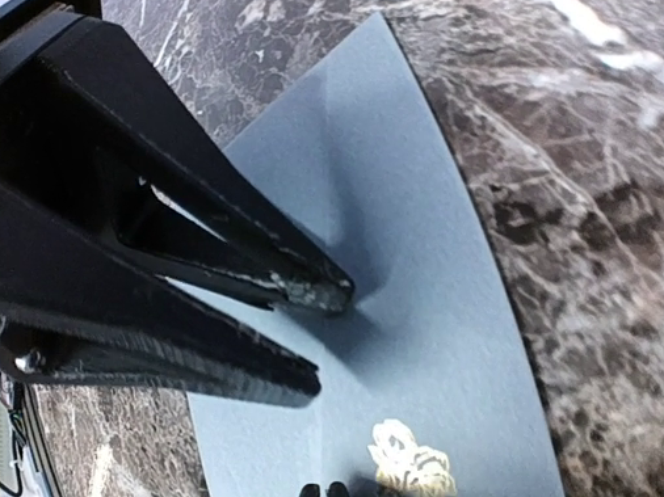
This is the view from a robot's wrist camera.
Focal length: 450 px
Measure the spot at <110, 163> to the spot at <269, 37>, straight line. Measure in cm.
Estimated: 7.2 cm.
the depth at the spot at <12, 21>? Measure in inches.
Somewhere near 3.0 in.
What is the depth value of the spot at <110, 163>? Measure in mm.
90 mm, roughly.
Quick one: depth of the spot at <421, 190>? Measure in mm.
Roughly 90 mm from the viewpoint.
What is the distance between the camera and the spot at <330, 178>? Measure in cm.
The depth is 10.8 cm.
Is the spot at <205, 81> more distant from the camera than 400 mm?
No.
